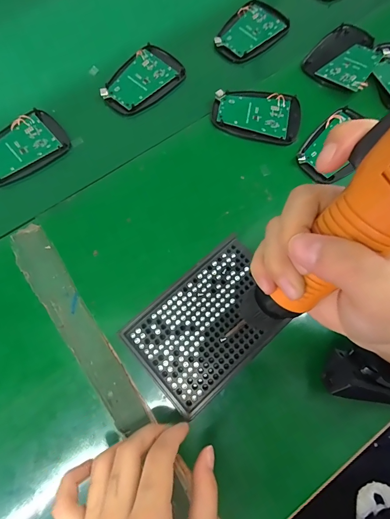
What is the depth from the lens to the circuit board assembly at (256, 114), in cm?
34.7
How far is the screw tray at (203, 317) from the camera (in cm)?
27.5
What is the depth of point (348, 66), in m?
0.36
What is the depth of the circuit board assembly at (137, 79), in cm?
36.2
